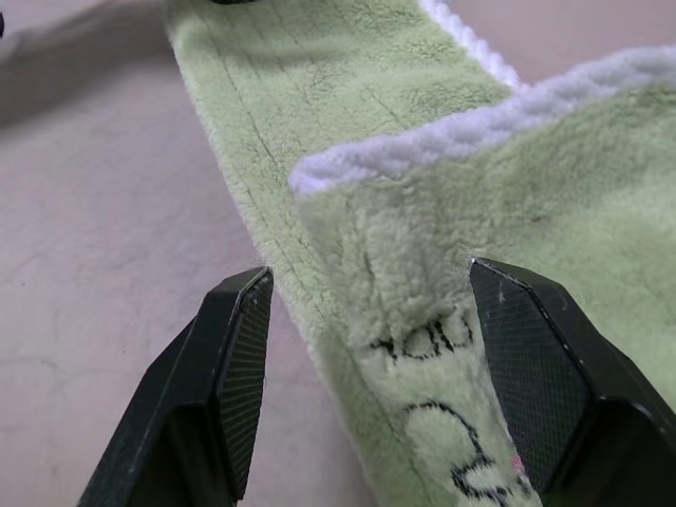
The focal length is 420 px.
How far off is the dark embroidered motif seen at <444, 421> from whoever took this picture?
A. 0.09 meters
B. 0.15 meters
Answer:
A.
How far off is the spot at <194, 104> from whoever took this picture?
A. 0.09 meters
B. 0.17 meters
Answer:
B.
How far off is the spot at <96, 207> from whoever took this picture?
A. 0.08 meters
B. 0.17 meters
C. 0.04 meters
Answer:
B.
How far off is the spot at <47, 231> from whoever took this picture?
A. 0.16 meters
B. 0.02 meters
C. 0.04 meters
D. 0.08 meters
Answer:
A.
